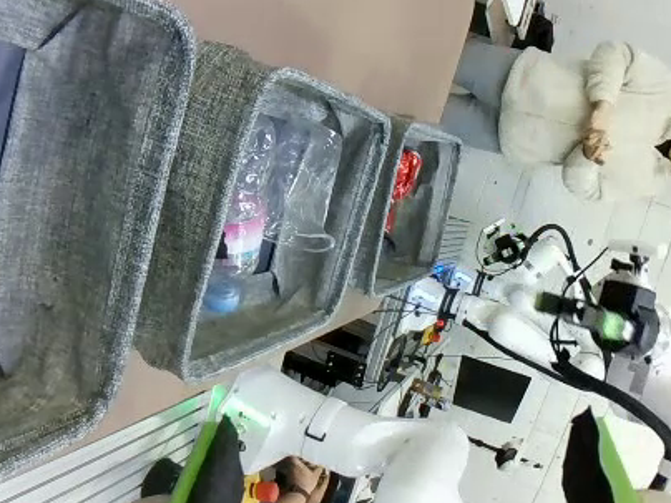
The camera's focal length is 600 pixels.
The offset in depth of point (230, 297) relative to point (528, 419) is -2.8 m.
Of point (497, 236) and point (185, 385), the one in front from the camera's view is point (185, 385).
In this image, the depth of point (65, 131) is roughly 0.3 m.
